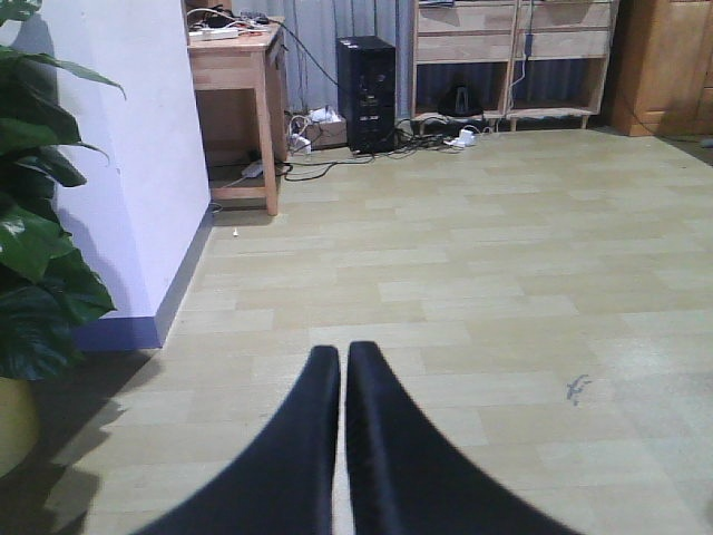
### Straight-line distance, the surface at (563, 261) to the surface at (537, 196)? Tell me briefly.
The distance from the surface at (563, 261) to the surface at (537, 196) is 0.62 meters.

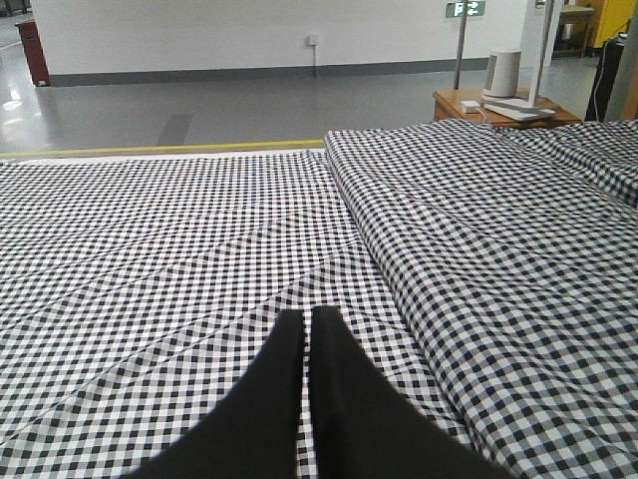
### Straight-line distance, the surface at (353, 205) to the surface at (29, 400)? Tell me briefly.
The distance from the surface at (353, 205) to the surface at (29, 400) is 0.70 meters.

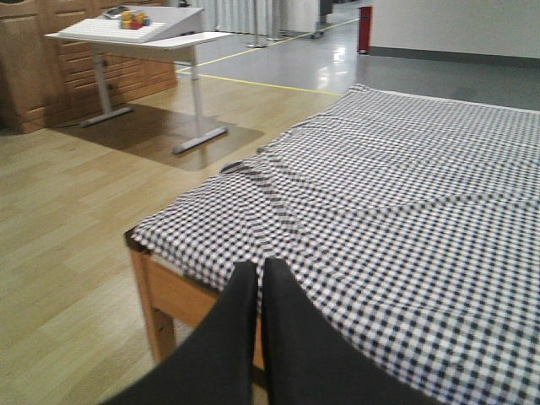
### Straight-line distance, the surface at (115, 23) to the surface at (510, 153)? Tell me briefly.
The distance from the surface at (115, 23) to the surface at (510, 153) is 2.47 meters.

